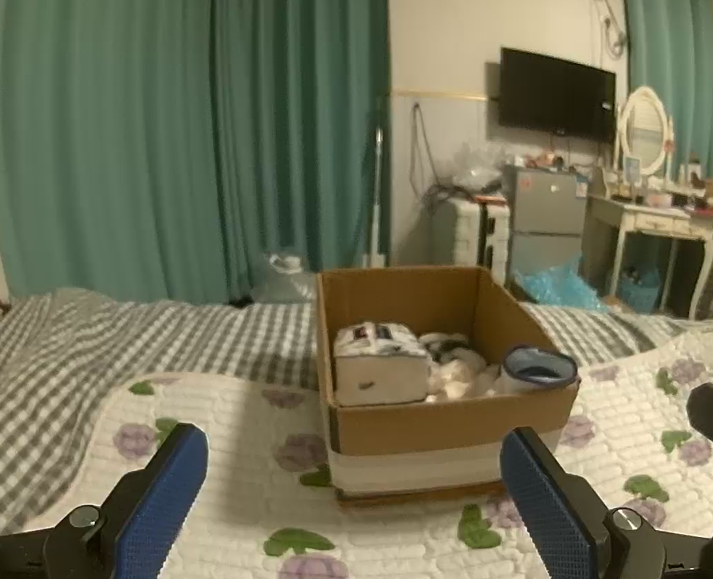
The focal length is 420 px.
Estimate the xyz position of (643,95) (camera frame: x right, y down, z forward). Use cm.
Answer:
(163.7, -114.1, 184.3)

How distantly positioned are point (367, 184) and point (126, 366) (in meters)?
1.907

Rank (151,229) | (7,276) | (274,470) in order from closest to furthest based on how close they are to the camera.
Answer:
(274,470) → (7,276) → (151,229)

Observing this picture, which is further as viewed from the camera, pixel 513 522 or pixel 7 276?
pixel 7 276

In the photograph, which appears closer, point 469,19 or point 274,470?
point 274,470

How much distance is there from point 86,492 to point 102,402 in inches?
4.24

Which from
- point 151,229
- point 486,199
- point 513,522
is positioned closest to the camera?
point 513,522

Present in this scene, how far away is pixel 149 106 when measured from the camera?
1.290 metres

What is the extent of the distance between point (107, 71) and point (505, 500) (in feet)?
4.535

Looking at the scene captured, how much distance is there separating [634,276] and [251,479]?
232.1 cm

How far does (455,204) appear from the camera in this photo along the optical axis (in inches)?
70.38

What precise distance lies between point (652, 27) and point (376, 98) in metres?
1.783

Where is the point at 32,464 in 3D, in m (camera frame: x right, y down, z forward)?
(-0.285, 0.148, 0.268)

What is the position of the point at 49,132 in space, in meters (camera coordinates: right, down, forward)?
(-0.735, -0.397, 0.780)

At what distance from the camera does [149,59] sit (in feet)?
4.048

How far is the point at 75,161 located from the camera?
903 mm

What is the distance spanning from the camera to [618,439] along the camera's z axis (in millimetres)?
330

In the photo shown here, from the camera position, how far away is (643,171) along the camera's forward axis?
6.500ft

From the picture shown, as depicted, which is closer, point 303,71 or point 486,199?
point 486,199

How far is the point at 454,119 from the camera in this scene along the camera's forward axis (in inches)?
79.31

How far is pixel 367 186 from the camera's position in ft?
7.192

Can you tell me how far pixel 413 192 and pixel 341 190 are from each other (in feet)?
1.240

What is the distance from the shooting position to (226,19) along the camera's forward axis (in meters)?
1.808
